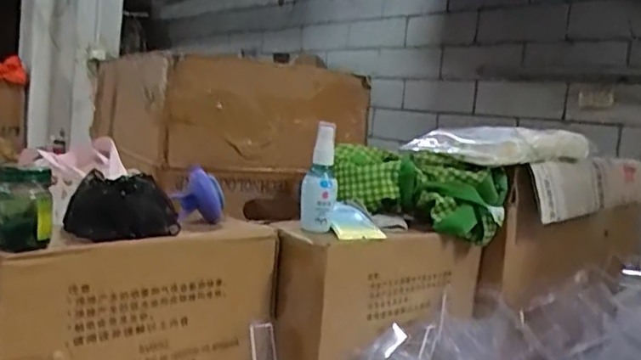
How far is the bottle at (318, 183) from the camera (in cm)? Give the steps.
Edge pixels: (325, 121), (313, 232)
Actual span ≈ 12.3 cm
Span in the image = √((325 − 313)² + (232 − 121)²) = 112 px
Focal length ≈ 630 px
Distance = focal length × actual span / span in the image = 630 × 12.3 / 112 = 69.2 cm
